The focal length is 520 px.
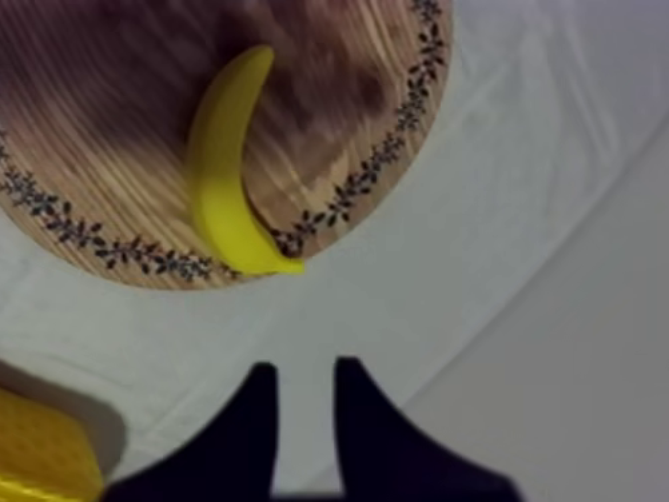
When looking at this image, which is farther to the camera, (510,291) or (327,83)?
(510,291)

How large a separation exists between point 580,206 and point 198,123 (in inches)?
14.28

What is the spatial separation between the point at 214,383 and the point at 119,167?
19.6 centimetres

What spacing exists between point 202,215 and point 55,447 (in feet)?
0.635

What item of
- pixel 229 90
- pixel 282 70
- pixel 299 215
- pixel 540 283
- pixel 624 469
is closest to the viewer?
pixel 229 90

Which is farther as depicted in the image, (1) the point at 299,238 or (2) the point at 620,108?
(2) the point at 620,108

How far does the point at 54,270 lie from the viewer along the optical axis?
0.976ft

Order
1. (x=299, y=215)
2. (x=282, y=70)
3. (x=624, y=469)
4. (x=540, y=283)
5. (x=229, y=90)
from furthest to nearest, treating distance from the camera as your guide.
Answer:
1. (x=540, y=283)
2. (x=624, y=469)
3. (x=299, y=215)
4. (x=282, y=70)
5. (x=229, y=90)

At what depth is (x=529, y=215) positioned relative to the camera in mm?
434

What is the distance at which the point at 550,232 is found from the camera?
18.04 inches

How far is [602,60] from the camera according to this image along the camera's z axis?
1.239 feet

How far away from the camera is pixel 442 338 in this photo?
1.548 ft

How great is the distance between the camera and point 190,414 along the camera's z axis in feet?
1.327

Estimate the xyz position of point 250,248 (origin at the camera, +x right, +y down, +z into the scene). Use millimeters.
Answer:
(-49, -1, 302)

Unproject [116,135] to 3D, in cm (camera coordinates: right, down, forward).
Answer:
(-12.3, -6.6, 27.1)

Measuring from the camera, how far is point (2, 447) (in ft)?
0.842

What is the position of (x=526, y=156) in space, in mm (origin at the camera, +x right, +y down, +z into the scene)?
(157, -77, 399)

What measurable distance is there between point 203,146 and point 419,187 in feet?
0.558

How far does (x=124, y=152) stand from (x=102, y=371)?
0.171m

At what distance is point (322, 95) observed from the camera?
0.308 meters

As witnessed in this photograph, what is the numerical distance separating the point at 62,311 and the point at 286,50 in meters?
0.223

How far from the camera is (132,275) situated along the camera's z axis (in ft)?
1.006

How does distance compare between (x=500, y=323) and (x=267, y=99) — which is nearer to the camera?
(x=267, y=99)
